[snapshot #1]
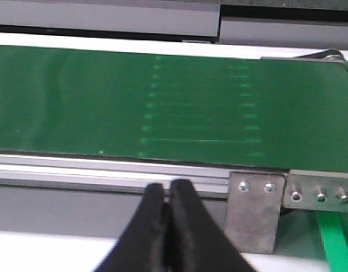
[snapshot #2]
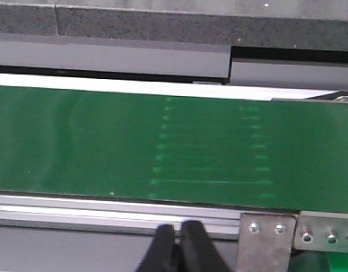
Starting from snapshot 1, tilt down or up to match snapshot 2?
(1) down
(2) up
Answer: (2) up
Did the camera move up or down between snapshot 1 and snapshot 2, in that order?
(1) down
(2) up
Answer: (2) up
